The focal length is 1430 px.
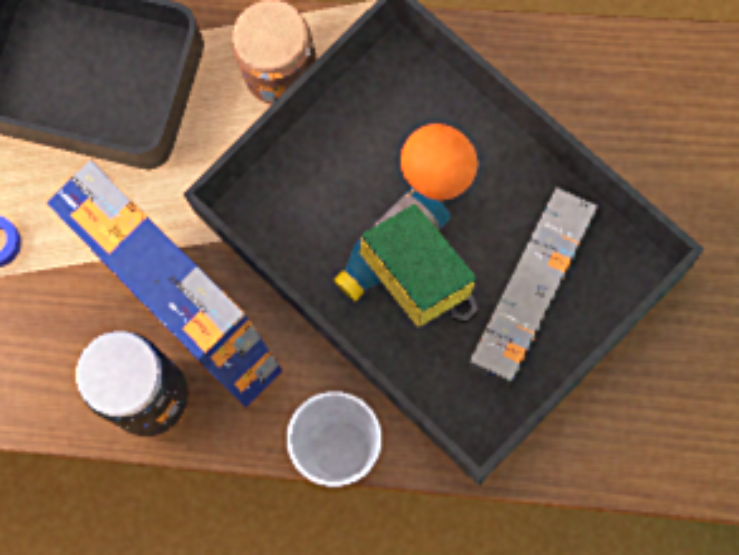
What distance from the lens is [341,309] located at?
56.81 inches

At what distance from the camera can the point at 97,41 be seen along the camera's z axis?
5.005 feet

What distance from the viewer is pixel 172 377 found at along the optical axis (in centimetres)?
134.7

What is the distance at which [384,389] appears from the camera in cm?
137.2

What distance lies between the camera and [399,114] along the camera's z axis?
1487 mm

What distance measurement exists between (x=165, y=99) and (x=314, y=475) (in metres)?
0.44

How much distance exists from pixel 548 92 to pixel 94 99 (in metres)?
0.47

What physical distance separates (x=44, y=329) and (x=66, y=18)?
0.34 meters

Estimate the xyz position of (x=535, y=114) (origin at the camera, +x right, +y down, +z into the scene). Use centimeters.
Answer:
(16.0, -15.7, 140.9)

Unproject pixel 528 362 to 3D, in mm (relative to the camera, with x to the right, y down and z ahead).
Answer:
(155, 83, 1421)

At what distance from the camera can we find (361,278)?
141.0cm

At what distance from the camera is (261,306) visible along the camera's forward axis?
1451mm

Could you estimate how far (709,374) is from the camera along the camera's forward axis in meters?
1.41

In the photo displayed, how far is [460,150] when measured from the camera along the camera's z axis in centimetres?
136.2

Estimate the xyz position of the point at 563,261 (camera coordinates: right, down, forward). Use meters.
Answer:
(0.186, -0.015, 1.402)

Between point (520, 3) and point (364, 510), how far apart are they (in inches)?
32.82
